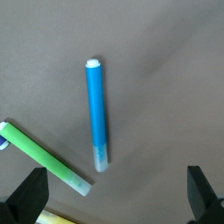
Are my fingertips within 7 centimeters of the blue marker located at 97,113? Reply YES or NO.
NO
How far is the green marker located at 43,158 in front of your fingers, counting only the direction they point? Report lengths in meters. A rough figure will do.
0.11 meters
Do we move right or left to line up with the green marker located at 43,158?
Left
